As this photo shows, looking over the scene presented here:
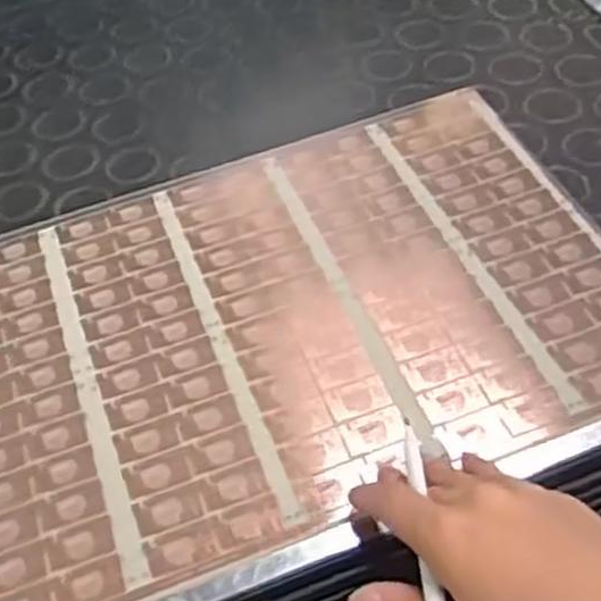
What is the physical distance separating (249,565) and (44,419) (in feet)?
0.519

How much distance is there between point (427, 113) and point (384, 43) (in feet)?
0.361

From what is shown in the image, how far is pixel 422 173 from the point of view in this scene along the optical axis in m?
0.640

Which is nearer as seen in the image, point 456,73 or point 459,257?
point 459,257

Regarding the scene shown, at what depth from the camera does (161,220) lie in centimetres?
63.1

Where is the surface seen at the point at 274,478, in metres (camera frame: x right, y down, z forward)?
(-0.014, 0.096, 0.487)

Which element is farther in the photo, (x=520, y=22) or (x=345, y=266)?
(x=520, y=22)

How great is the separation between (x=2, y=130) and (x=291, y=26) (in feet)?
0.872

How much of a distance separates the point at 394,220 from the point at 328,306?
0.087 meters

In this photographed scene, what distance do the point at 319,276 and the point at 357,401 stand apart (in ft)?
0.322

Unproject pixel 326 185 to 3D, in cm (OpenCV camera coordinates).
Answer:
(1.9, -8.2, 63.8)

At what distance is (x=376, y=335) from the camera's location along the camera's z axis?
1.792ft

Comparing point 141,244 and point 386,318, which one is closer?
point 386,318

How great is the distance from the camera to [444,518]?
392 mm

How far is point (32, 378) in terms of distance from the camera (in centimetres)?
54.9

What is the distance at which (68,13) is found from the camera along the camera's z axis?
0.844 metres

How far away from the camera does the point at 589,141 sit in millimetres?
649

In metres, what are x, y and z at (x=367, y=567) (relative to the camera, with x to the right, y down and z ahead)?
(0.032, 0.125, 0.425)

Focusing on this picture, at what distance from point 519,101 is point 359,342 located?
0.265 m

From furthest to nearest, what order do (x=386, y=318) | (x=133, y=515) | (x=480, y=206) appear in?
(x=480, y=206)
(x=386, y=318)
(x=133, y=515)

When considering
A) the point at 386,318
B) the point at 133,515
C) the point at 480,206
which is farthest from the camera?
the point at 480,206

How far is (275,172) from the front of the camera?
65.0 centimetres

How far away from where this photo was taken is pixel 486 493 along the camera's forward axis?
1.279ft
